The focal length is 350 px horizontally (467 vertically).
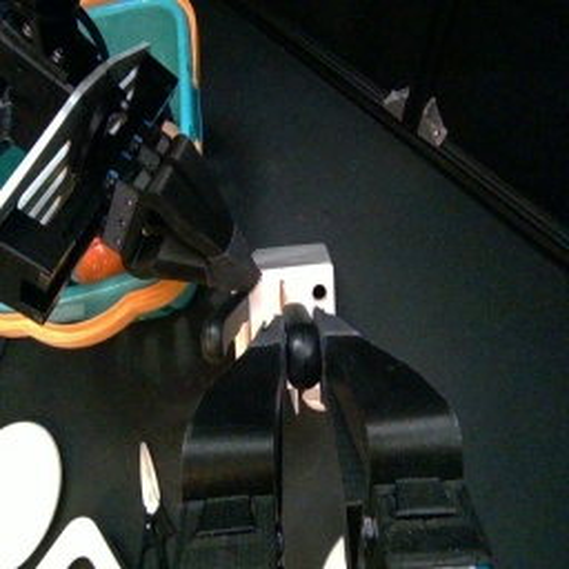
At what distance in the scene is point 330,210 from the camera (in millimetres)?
418

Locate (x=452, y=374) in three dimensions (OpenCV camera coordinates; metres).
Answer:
(0.164, 0.068, 0.343)

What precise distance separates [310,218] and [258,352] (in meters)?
0.323

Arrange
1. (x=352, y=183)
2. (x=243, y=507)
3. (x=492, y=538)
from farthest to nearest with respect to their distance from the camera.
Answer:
(x=352, y=183) > (x=492, y=538) > (x=243, y=507)

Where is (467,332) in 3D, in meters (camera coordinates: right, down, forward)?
(0.186, 0.038, 0.355)

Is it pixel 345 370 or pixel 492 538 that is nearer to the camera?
pixel 345 370

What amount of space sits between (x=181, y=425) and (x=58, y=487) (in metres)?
0.124

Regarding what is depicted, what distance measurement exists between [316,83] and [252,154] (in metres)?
0.125

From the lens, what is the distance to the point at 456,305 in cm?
36.5

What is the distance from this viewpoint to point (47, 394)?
0.374 metres

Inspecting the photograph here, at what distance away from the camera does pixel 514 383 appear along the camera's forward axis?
1.101 feet

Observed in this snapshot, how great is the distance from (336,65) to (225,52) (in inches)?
6.99

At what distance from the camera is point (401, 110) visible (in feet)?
1.396

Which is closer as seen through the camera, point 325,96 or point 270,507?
point 270,507

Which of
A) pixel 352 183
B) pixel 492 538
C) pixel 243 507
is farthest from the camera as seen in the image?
pixel 352 183

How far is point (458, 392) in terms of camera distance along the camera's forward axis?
0.336 meters

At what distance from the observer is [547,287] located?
36.5 centimetres

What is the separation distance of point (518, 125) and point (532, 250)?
104 millimetres

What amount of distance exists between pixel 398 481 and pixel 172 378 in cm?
33.3

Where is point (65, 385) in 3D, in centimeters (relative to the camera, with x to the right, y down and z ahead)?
(-24.0, 8.4, 37.6)

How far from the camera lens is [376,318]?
1.207 ft

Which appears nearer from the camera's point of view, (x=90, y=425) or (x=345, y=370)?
(x=345, y=370)

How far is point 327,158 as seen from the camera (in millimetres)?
444
